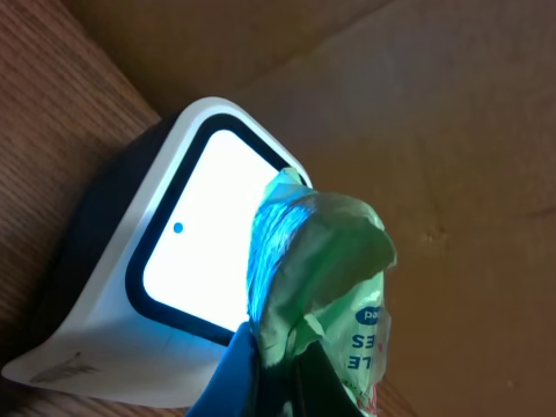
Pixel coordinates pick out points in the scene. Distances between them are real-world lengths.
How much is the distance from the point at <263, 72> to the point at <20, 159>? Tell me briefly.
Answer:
~12.7cm
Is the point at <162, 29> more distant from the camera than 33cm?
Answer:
no
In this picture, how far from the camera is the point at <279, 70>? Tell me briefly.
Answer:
Close to 20.6cm.
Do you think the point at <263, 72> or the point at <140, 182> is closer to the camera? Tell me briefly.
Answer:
The point at <140, 182> is nearer the lens.
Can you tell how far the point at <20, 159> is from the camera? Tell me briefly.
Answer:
It's 16.6cm away.
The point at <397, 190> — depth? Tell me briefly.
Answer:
It's about 23.2cm away.
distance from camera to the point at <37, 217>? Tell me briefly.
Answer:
The camera is 16.6cm from the point at <37, 217>.
